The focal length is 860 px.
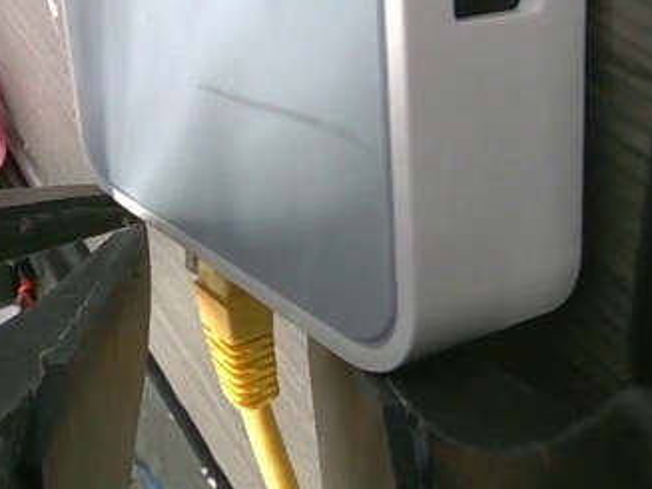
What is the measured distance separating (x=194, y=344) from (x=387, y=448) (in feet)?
0.591

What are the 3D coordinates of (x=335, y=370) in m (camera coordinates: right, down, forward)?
(0.001, 0.015, 0.106)

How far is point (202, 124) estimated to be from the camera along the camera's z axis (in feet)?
0.364

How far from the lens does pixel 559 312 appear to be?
0.352 feet

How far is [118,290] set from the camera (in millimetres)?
114

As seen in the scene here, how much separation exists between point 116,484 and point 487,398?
5.5 cm

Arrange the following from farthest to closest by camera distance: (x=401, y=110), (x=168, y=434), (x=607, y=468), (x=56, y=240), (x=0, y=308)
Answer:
(x=0, y=308), (x=168, y=434), (x=56, y=240), (x=401, y=110), (x=607, y=468)

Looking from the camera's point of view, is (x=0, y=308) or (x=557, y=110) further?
(x=0, y=308)

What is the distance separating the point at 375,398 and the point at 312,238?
19 mm

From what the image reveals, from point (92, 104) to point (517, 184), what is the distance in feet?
0.283

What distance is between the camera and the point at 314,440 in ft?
0.623

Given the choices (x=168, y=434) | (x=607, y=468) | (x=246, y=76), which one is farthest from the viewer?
(x=168, y=434)

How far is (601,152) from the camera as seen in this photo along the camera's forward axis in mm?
93

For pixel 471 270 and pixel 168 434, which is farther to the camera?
pixel 168 434

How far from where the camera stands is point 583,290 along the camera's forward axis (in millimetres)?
103

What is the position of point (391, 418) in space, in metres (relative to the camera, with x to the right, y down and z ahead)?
(0.005, 0.015, 0.077)

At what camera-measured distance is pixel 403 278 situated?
0.084 metres

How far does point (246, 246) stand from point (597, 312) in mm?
42

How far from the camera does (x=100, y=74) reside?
0.455 feet

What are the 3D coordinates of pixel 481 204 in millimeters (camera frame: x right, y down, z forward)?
(15, -4, 85)

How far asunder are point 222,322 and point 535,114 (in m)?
0.072

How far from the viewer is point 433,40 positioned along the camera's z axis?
0.251 feet
